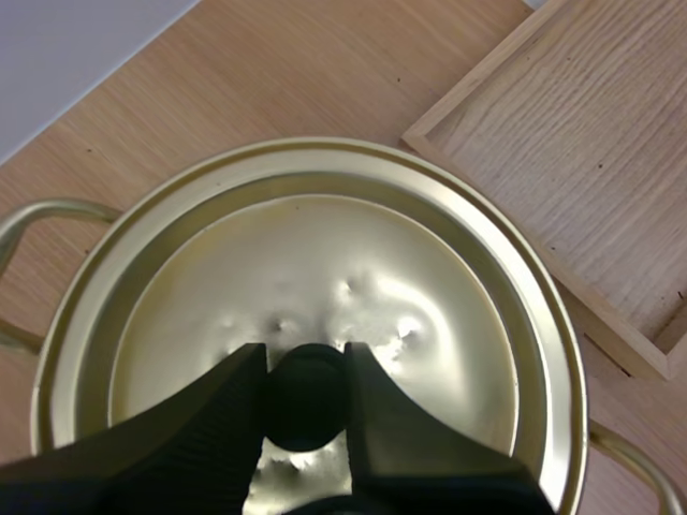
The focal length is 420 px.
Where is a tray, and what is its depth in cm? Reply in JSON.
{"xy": [558, 141], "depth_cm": 21.4}
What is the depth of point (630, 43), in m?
0.224
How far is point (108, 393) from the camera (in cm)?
13.6
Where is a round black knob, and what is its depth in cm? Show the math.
Pixel: (306, 406)
Endpoints: (305, 344), (305, 451)
Span in pixels = 451 - 344 = 107 px
Real span: about 2.9 cm
Depth = focal length * real span / span in pixels = 420 * 2.9 / 107 = 11.4 cm
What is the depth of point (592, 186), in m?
0.210
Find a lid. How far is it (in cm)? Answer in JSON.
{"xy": [323, 259], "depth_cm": 14.2}
